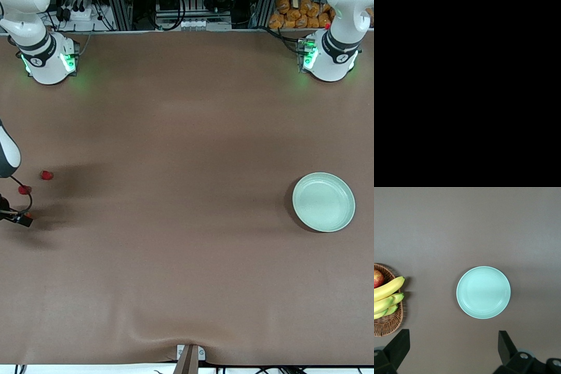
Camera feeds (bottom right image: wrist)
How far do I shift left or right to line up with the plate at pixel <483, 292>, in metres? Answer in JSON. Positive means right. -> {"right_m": 0.084}
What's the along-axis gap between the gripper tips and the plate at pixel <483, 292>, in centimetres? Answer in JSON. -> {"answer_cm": 40.8}
